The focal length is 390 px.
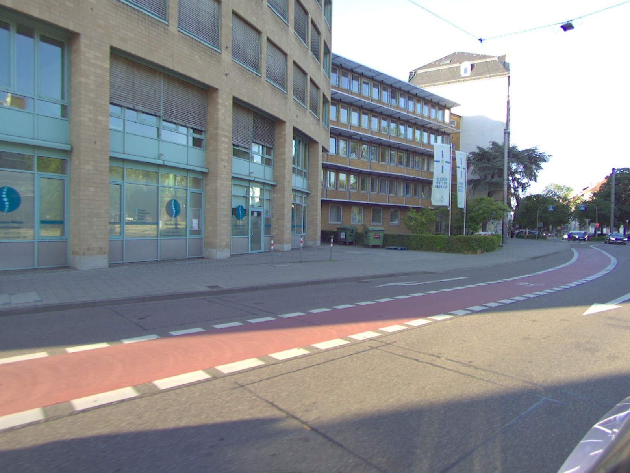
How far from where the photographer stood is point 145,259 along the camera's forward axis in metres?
13.9

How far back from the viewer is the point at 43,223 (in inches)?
440

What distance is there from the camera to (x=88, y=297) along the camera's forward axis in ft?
26.0

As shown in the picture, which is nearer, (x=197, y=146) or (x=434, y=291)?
(x=434, y=291)

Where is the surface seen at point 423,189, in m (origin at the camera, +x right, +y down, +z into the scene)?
(13.28, -5.53, 49.05)

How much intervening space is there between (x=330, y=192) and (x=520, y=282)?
24711 mm

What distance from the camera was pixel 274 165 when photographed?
2103 cm

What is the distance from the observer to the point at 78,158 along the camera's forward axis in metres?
11.3

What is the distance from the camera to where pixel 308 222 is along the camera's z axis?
86.3 ft

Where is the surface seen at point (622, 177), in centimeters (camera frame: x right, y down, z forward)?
(5756, -1060, 7672)

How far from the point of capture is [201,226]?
16.2m

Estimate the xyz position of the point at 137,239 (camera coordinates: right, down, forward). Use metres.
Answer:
(-6.35, 0.09, 13.61)

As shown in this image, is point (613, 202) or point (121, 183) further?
point (613, 202)

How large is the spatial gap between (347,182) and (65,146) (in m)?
28.6

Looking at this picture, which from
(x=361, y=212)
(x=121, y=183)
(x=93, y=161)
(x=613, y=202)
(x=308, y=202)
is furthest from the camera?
(x=613, y=202)

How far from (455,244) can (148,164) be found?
1885 centimetres

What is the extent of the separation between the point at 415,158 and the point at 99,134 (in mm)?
39469

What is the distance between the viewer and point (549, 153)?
1722 inches

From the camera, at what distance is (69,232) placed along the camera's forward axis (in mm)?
11679

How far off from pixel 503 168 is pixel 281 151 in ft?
102

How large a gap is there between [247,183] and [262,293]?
33.1 feet

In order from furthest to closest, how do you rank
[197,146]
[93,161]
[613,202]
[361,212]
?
1. [613,202]
2. [361,212]
3. [197,146]
4. [93,161]

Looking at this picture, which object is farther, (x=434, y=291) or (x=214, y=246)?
(x=214, y=246)
